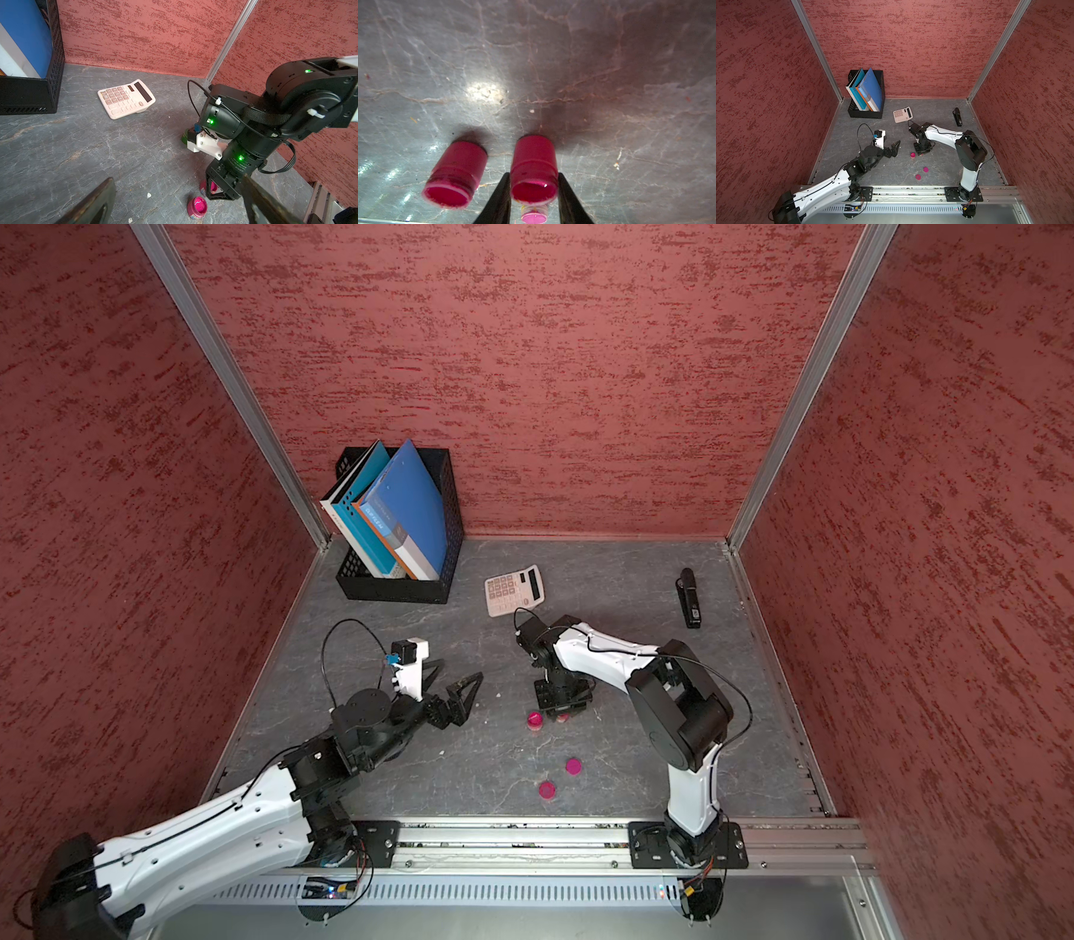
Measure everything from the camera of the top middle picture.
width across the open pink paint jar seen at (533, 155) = 3.1 cm
